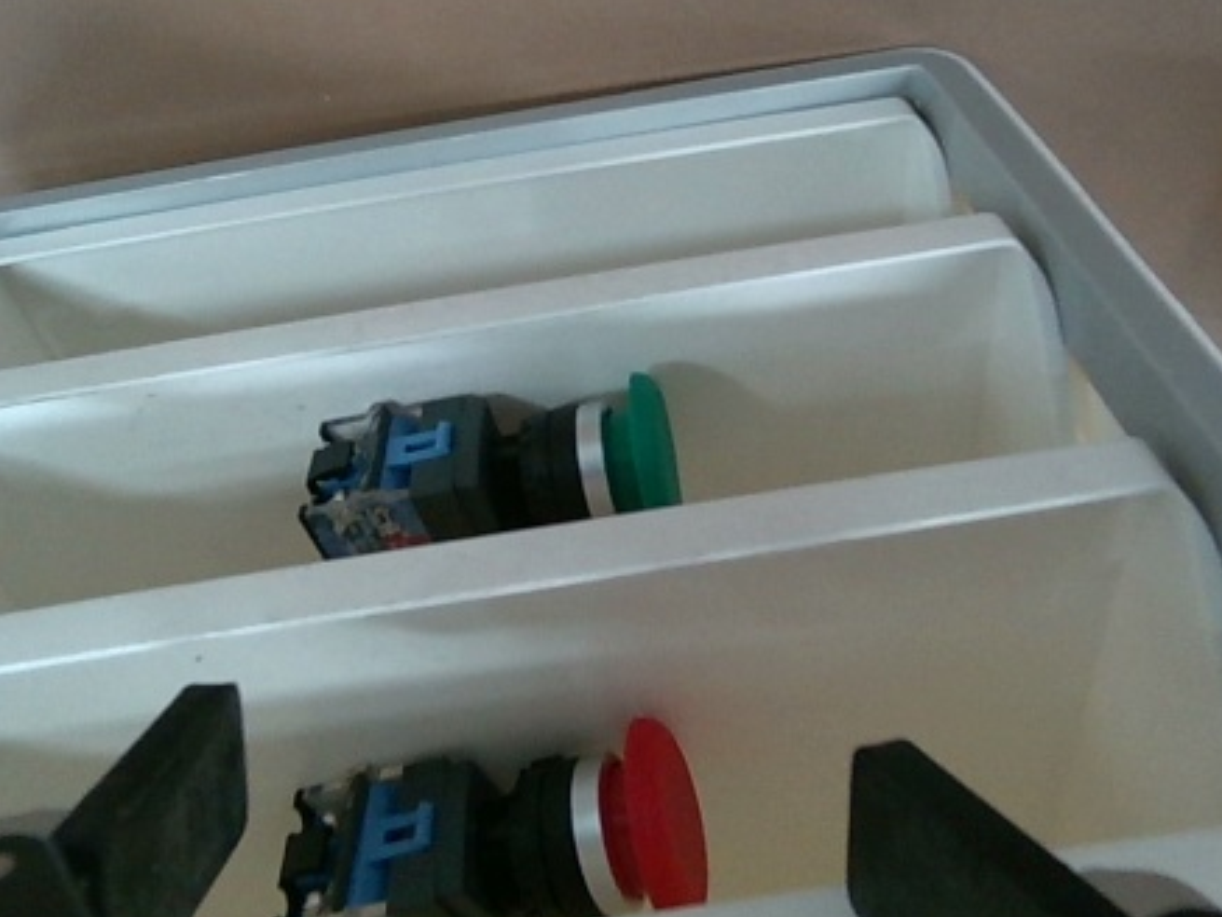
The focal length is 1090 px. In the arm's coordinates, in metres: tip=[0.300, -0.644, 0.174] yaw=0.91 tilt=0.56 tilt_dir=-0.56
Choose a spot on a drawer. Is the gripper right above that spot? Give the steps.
Drawer: pixel (566, 622)
Spot straight below the gripper: (558, 615)
Offset right in the image ≈ 0.002 m
Offset up in the image ≈ -0.002 m
Image right, in the arm's axes = (cos(yaw), sin(yaw)) = (cos(0.91), sin(0.91)) = (0.614, 0.790)
Image up, in the arm's axes = (-sin(yaw), cos(yaw)) = (-0.790, 0.614)
Move = offset right × image right + offset up × image up = 0.002 × (0.614, 0.790) + (-0.002) × (-0.790, 0.614) = (0.003, 0.000) m
New position = tip + move = (0.300, -0.644) + (0.003, 0.000) = (0.303, -0.644) m
Distance to move = √(0.003² + 0.000²) = 0.003 m
Lined up (within 0.02 m)? 0.003 < 0.02, so yes
